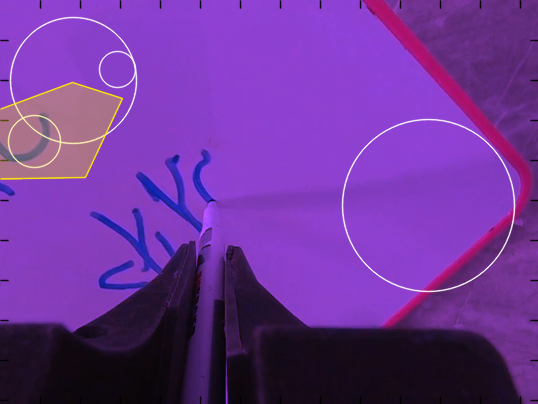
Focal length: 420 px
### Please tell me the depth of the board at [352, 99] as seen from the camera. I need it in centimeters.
17.9 cm

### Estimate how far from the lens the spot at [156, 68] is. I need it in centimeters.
15.6 cm

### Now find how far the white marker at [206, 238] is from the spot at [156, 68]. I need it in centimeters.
6.8 cm

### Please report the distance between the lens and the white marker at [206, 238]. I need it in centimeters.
15.1 cm

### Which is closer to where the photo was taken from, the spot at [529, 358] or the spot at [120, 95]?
The spot at [120, 95]

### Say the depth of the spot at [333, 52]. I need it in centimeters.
16.8 cm

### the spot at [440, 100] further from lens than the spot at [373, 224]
No

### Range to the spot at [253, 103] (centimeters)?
17.1 cm

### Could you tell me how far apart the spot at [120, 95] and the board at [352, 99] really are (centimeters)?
9.5 cm

